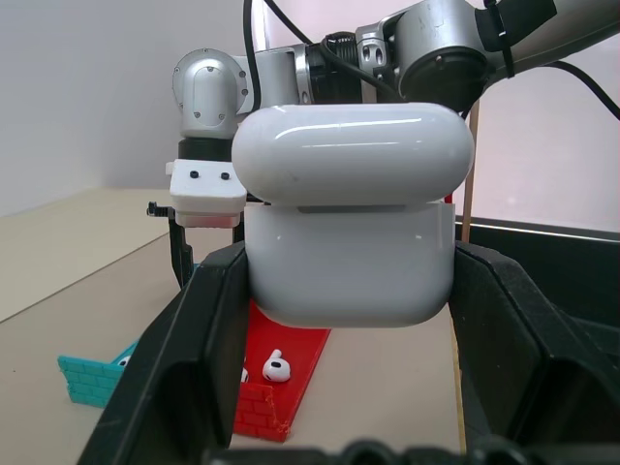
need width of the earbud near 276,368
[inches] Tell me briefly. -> Something like 0.6 inches.
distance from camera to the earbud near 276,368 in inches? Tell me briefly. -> Its depth is about 9.2 inches.
